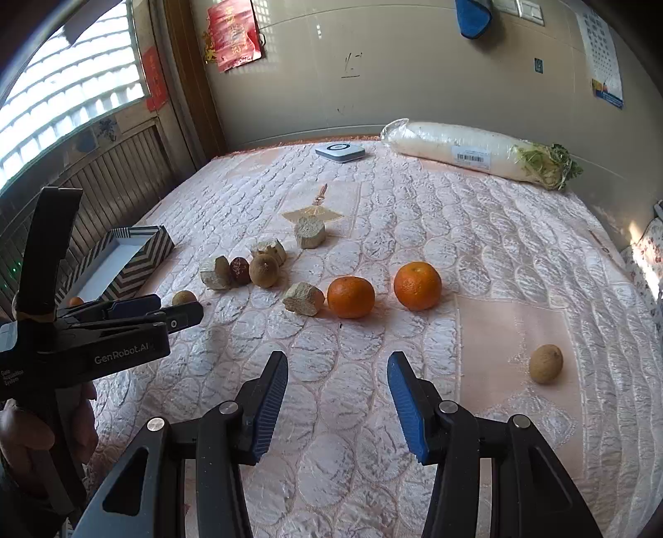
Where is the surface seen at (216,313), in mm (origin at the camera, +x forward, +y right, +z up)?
(201, -99, -17)

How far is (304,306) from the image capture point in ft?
0.574

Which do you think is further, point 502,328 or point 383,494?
point 502,328

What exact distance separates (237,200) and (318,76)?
0.520 metres

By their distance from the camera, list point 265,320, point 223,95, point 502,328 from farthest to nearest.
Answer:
1. point 223,95
2. point 265,320
3. point 502,328

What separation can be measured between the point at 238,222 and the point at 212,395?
0.735ft

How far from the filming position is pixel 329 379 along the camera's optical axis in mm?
150

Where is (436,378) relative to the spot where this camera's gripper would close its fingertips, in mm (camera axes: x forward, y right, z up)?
(9, 61, -14)

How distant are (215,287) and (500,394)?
0.763 ft

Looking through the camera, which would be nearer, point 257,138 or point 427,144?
point 427,144

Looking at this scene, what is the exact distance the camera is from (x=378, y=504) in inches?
3.76

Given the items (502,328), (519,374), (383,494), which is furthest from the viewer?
(502,328)

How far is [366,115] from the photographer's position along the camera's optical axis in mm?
599

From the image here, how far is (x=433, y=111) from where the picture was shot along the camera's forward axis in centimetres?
53.9

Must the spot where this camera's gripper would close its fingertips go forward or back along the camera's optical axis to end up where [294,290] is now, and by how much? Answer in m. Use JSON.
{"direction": "forward", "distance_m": 0.043}

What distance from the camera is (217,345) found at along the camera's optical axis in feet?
0.586

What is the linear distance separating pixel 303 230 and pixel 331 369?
13.7cm

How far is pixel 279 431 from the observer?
0.429 ft

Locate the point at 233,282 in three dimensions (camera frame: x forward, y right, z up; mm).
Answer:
(222, -92, 11)

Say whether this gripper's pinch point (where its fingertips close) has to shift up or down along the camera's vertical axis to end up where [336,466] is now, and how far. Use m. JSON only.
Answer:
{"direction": "down", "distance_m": 0.055}

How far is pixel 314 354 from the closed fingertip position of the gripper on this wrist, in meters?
0.037

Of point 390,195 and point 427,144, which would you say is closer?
point 390,195

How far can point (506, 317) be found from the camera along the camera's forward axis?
0.510 ft

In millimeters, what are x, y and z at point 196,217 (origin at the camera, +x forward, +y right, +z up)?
(339, -210, 117)

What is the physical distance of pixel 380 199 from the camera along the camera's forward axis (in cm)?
28.6

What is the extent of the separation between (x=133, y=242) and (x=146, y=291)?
16.4 cm
